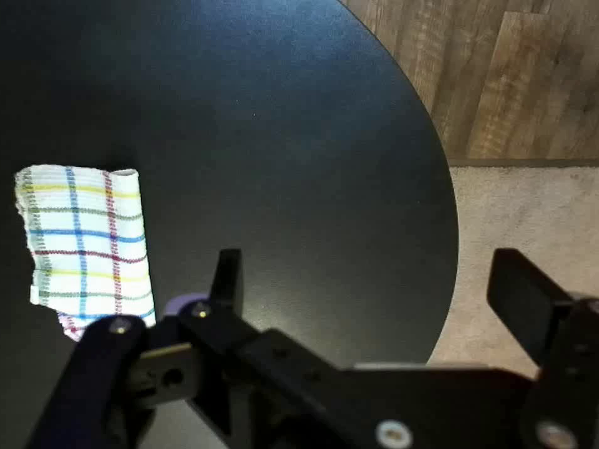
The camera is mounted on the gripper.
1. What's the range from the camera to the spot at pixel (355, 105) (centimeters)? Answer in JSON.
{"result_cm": 54.2}
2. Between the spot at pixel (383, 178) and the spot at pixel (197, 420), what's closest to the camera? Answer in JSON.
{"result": "spot at pixel (383, 178)"}
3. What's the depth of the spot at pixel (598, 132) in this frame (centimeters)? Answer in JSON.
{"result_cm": 170.9}
